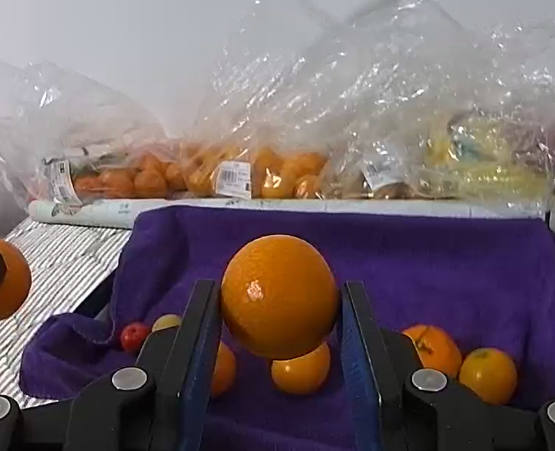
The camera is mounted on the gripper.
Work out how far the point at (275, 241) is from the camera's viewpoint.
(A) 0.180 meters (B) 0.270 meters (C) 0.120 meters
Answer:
C
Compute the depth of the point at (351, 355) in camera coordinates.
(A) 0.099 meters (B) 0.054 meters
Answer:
A
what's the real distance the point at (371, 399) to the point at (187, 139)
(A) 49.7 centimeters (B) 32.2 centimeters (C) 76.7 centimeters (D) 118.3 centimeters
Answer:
A
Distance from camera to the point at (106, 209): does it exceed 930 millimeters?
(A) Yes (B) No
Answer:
B
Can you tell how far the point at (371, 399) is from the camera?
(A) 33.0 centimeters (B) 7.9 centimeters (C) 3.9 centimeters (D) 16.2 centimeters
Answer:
B
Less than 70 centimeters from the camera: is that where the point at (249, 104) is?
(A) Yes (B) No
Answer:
A
